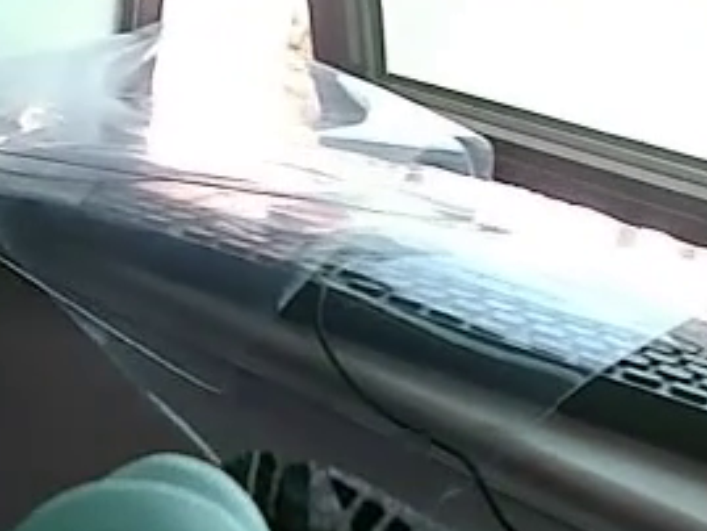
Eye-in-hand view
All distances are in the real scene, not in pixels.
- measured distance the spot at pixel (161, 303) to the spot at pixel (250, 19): 11 inches.
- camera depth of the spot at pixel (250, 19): 28 inches.
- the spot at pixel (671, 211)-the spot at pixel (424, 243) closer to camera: The spot at pixel (424, 243).
